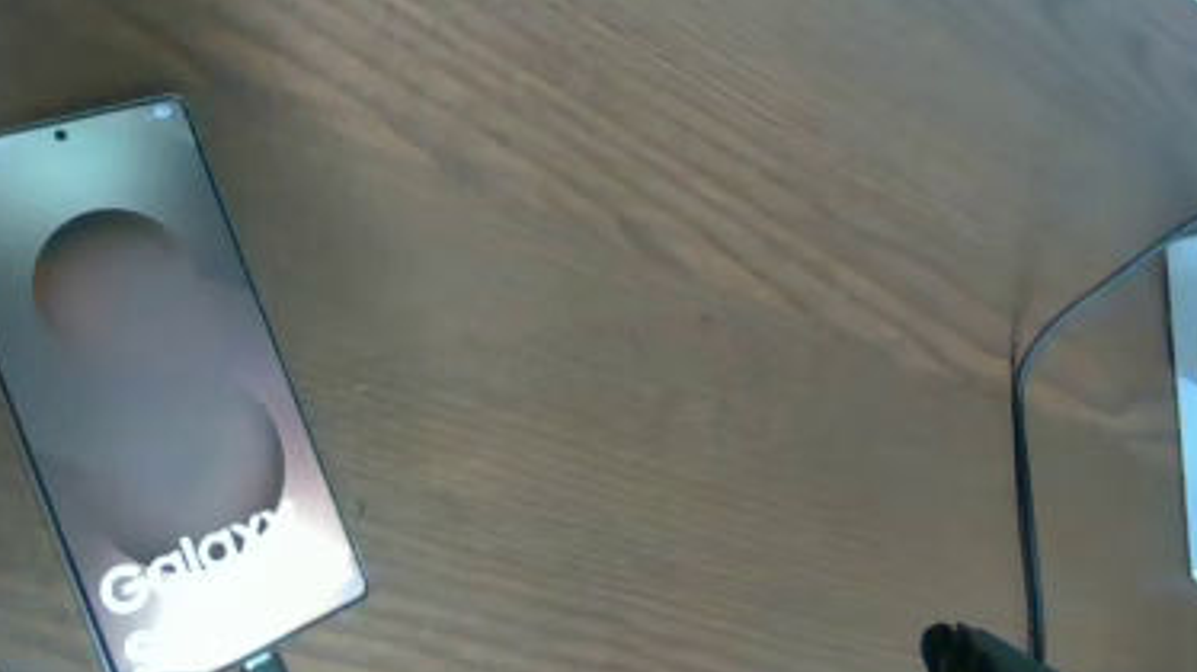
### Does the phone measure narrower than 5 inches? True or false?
True

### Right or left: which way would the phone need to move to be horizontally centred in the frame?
right

